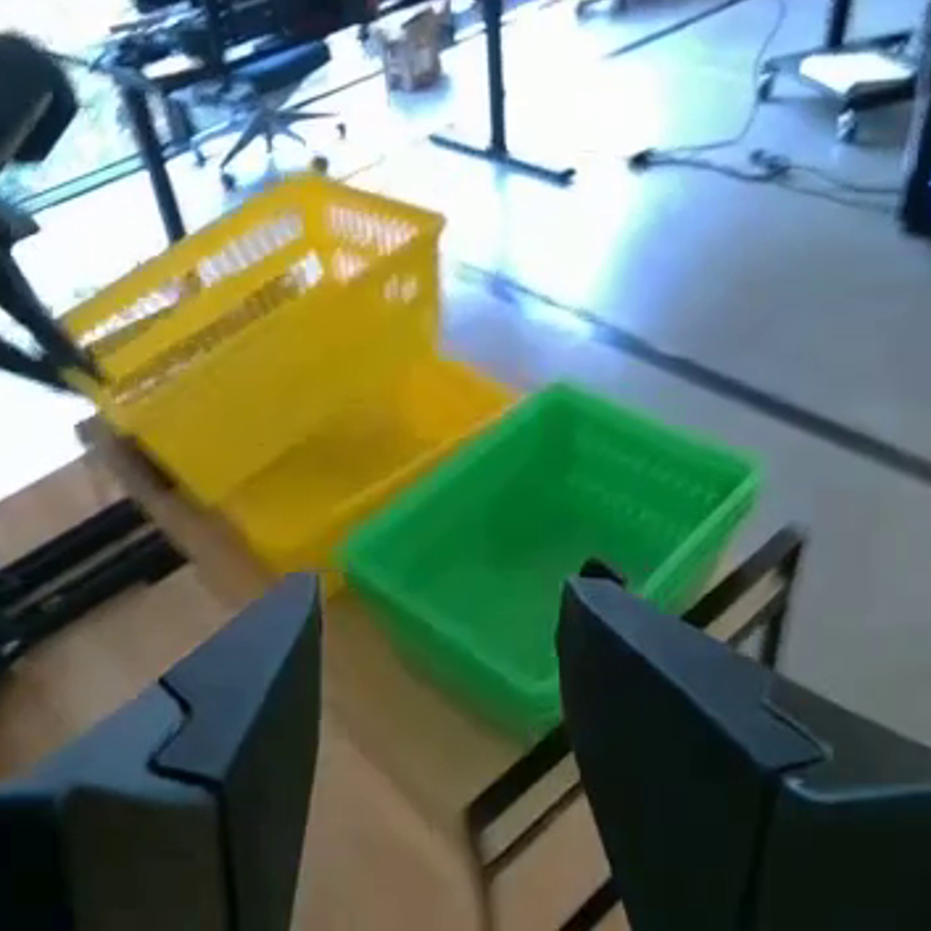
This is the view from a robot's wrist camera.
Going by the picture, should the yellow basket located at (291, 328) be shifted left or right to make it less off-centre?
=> Right
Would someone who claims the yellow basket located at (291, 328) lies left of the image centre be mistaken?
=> No
